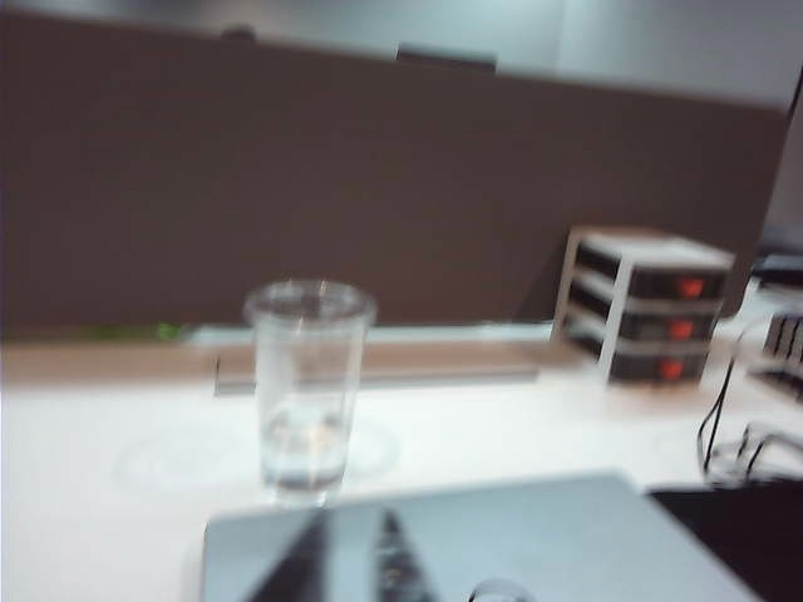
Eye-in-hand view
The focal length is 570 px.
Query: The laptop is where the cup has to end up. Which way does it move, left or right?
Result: right
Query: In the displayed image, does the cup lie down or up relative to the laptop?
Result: up
